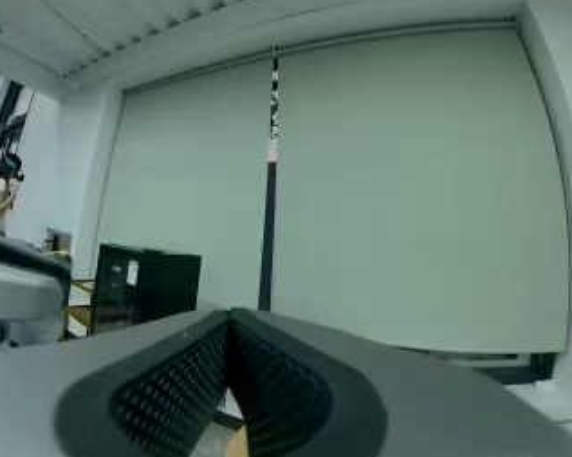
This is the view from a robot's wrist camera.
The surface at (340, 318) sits 1.58 m from the camera.
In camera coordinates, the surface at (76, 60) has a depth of 2.04 m.
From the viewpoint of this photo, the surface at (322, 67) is 1.64 m away.
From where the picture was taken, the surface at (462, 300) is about 1.34 m away.
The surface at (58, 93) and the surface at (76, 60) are 0.62 m apart.
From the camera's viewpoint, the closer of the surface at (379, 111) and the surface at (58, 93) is the surface at (379, 111).
